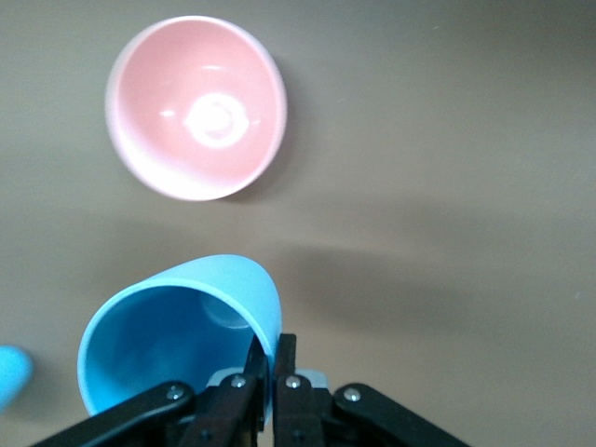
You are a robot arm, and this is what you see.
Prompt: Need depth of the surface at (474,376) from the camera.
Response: 14 inches from the camera.

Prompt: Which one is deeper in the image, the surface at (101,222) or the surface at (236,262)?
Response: I'd go with the surface at (101,222).

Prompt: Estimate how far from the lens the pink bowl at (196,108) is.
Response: 12 inches.

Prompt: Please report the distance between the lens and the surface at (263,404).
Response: 5 inches, roughly.

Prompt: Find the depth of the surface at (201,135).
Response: 12 inches from the camera.

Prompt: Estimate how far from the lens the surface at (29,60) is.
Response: 13 inches.

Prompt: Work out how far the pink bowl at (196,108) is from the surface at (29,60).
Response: I get 7 inches.

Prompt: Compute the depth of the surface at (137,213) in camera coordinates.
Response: The camera is 14 inches from the surface at (137,213).

